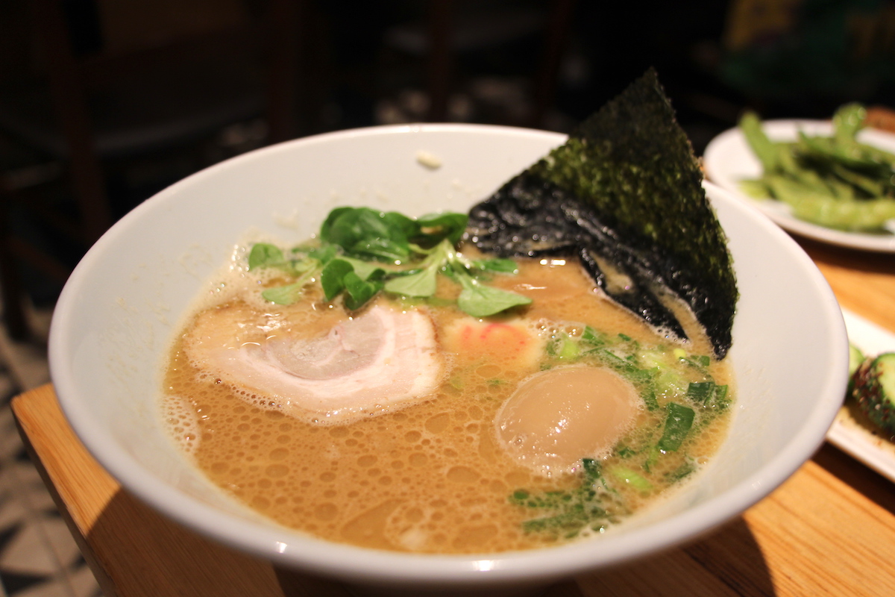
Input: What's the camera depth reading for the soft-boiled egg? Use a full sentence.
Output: The estimated depth of the soft-boiled egg from the camera is 24.5 centimeters.
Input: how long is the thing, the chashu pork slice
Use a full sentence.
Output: Along its longest axis, the chashu pork slice measures 7.9 centimeters.
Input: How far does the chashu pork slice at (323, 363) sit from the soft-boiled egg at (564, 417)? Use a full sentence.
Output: As the crow flies, the soft-boiled egg at (564, 417) to the chashu pork slice at (323, 363) is 8.0 centimeters.
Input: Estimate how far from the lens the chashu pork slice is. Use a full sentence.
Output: The distance from the camera to the chashu pork slice is 27.6 centimeters.
